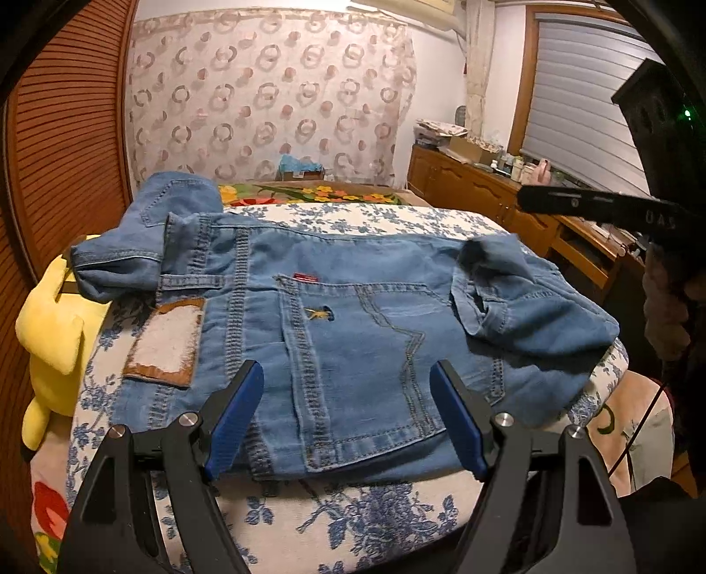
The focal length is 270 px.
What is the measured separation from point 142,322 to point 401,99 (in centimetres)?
234.5

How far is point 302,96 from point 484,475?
218.5cm

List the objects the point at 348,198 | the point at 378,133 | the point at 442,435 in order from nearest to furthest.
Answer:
the point at 442,435, the point at 348,198, the point at 378,133

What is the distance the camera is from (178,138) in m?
1.45

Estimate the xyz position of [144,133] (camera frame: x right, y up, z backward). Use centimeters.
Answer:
(-146.3, 118.1, -130.0)

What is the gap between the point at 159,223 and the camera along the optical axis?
0.26 meters

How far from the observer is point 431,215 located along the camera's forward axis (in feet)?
1.62

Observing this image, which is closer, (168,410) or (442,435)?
(168,410)

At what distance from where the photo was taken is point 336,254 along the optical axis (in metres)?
0.27

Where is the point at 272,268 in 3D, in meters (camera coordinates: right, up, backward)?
(-0.063, 0.024, -0.225)

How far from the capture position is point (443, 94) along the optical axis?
1812mm

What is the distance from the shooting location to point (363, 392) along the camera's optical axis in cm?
16.1

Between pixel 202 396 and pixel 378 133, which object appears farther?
pixel 378 133

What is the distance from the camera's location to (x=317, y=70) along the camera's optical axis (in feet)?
4.87

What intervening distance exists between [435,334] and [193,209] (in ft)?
1.06

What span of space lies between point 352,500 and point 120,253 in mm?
272

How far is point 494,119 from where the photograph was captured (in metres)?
1.59
